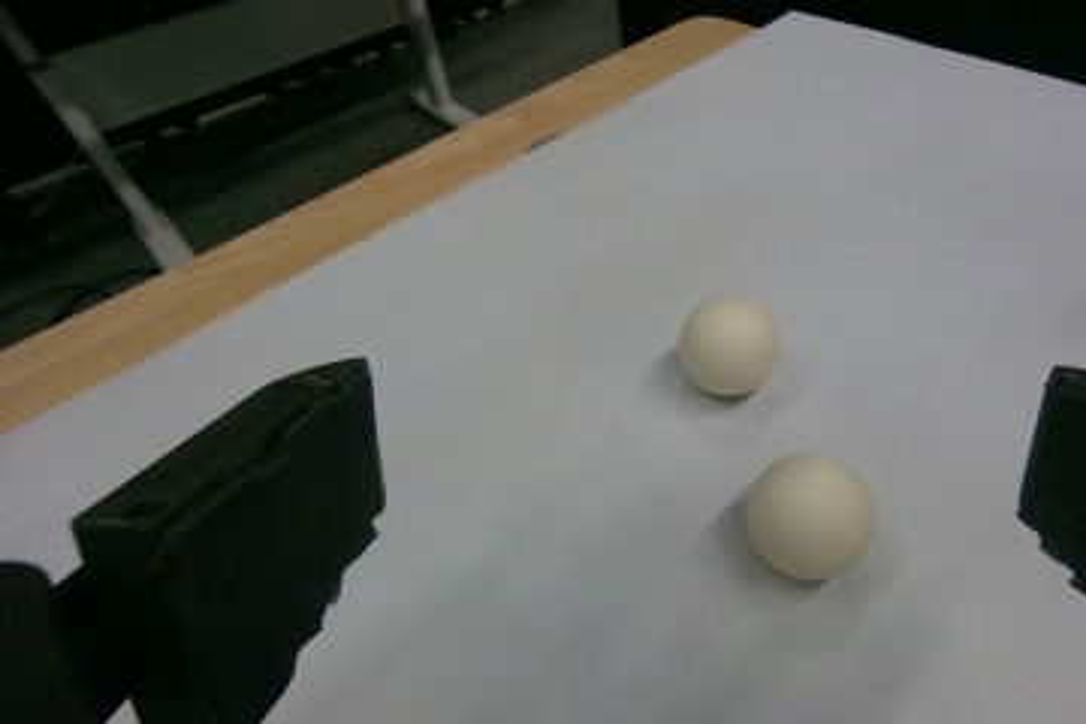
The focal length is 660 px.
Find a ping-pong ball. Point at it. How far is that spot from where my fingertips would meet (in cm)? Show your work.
Where the fingertips would meet: pixel (695, 405), depth ≈ 11.4 cm
Ping-pong ball: pixel (809, 505), depth ≈ 19.4 cm
Forward = object depth - fingertip depth = 19.4 - 11.4 = 8.0 cm
Right of the fingertips ≈ 4.1 cm
Down from the fingertips ≈ 3.5 cm
Straight-line distance = √(forward² + right² + down²) = √(8.0² + 4.1² + 3.5²) = 9.6 cm
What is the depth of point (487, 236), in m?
0.35
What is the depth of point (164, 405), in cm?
28.4
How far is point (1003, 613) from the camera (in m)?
0.20
